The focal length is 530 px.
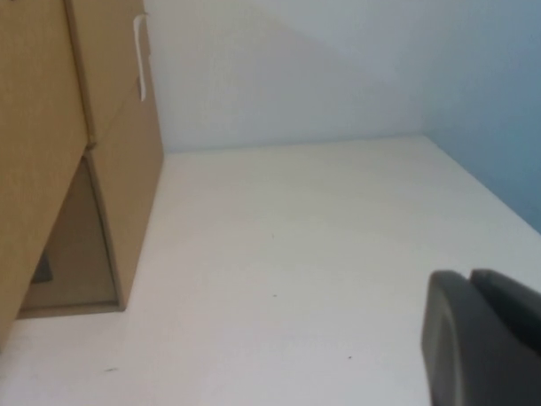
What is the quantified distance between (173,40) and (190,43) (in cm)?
2.2

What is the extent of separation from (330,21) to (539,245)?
38.2 cm

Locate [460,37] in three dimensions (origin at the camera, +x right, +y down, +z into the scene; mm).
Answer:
(254, -222, 729)

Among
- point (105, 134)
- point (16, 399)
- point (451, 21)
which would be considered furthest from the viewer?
point (451, 21)

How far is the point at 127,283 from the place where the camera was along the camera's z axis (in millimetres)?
467

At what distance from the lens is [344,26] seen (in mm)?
714

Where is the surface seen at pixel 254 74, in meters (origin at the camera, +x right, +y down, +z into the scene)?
(-0.021, -0.176, 0.736)

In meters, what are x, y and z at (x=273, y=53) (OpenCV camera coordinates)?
(0.004, -0.201, 0.723)

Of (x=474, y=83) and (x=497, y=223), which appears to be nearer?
(x=497, y=223)

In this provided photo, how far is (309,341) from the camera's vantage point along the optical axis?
0.400 meters

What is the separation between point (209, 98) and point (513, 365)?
2.323 feet

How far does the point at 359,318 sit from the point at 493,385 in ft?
1.211

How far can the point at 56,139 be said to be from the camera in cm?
32.4

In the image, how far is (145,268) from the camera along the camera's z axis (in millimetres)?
504

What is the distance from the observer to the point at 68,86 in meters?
0.356

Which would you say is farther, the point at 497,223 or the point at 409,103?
the point at 409,103

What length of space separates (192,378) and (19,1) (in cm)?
25.6

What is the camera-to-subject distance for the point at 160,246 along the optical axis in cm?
54.0

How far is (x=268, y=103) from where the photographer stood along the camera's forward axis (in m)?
0.759

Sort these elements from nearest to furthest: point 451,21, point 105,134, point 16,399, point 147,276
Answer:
point 16,399
point 105,134
point 147,276
point 451,21

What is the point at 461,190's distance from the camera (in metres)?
0.627

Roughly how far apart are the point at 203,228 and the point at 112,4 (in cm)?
23.4

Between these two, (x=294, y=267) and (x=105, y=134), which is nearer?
(x=105, y=134)
